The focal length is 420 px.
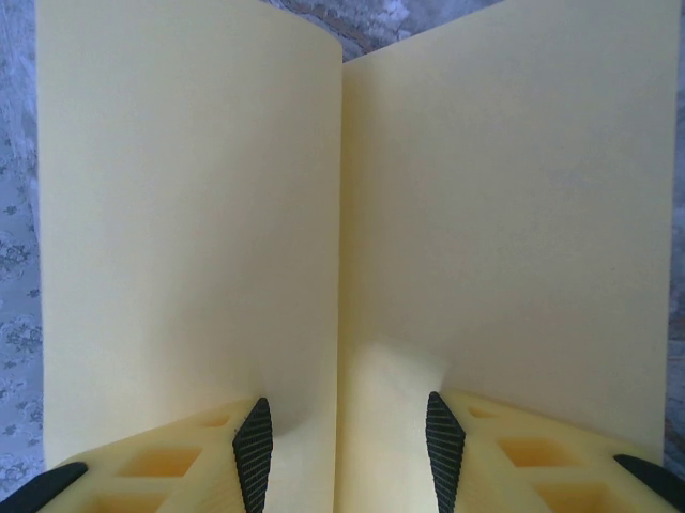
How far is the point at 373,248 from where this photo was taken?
0.10 m

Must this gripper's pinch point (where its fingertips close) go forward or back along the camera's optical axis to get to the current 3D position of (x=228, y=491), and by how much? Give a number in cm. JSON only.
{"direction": "back", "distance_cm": 2.8}

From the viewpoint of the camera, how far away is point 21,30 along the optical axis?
316mm

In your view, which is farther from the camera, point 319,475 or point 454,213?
point 319,475

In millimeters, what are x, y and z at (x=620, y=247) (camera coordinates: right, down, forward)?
(42, -1, 63)

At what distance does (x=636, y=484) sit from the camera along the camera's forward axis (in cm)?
5.6

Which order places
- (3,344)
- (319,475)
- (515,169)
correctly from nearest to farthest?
1. (515,169)
2. (319,475)
3. (3,344)

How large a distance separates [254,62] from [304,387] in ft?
0.24

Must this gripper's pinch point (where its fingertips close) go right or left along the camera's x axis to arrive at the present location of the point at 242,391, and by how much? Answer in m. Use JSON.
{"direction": "left", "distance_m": 0.024}

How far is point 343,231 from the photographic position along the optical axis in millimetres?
104

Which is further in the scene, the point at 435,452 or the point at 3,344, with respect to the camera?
the point at 3,344

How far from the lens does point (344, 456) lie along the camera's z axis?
0.424ft

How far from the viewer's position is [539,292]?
0.240 feet

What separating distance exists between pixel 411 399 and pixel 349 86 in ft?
0.25

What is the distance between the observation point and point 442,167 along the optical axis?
0.268 feet

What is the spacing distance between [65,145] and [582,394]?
107 millimetres

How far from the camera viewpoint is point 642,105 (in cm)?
5.7

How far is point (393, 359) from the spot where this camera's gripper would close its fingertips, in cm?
1.8

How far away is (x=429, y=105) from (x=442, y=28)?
0.01 metres

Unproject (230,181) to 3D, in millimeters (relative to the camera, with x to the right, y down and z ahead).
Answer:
(-23, -16, 86)

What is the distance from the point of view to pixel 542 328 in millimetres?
74

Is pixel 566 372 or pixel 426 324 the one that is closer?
pixel 566 372

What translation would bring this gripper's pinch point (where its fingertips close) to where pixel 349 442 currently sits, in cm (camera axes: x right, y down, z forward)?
(0.1, 2.0, 3.1)

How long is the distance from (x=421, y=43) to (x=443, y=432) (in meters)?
0.07

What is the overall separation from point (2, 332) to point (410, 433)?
63.6 cm

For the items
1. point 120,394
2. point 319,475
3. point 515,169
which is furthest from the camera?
point 319,475

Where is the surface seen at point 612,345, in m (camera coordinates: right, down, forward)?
(0.043, 0.014, 0.066)
